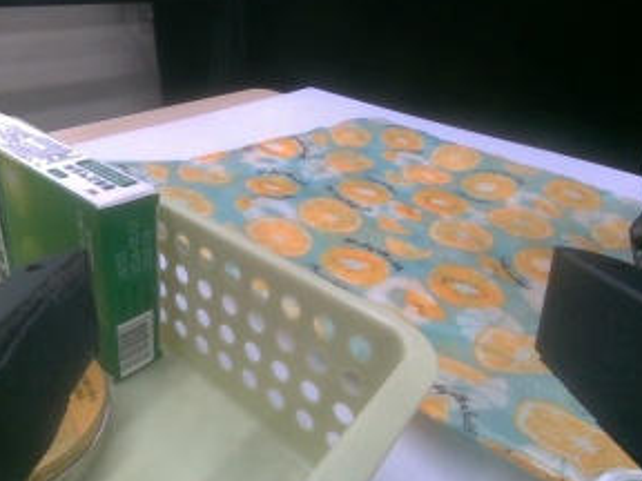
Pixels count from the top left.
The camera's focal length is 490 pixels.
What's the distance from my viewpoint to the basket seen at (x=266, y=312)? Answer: 187 mm
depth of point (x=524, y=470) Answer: 216 mm
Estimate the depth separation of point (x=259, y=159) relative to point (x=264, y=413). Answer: 250 mm
